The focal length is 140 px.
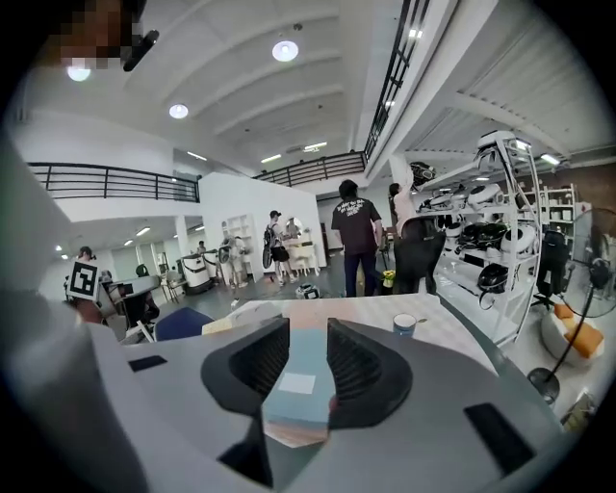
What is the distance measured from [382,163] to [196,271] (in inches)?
212.86

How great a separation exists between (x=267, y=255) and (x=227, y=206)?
232.5 centimetres

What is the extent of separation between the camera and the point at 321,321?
2.166 ft

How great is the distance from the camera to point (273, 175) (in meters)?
5.412

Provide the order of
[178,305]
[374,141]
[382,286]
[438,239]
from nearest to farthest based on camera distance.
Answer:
[438,239]
[382,286]
[178,305]
[374,141]

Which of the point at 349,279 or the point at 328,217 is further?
the point at 328,217

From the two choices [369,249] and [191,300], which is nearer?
[369,249]

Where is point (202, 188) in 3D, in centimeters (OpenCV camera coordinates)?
(-358.8, -199.8, 405.9)

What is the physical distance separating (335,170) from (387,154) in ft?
8.739

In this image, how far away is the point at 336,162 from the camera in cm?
488.8

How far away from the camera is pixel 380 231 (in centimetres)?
156.5

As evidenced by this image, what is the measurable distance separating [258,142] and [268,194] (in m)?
4.729

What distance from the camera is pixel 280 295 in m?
2.762

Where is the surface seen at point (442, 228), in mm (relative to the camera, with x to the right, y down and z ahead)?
(2500, -352, 2147)

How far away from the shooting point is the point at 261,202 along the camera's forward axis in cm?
382.6

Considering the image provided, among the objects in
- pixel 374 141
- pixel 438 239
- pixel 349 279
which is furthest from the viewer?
pixel 374 141

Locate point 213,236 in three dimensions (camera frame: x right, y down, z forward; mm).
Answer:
(-3109, -358, 4213)

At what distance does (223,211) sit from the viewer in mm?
4020

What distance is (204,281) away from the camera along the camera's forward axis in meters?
3.499

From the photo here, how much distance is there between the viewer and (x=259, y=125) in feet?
16.467

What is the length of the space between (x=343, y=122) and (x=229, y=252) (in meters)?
7.489

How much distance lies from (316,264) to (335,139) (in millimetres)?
7437

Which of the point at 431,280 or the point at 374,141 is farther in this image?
the point at 374,141
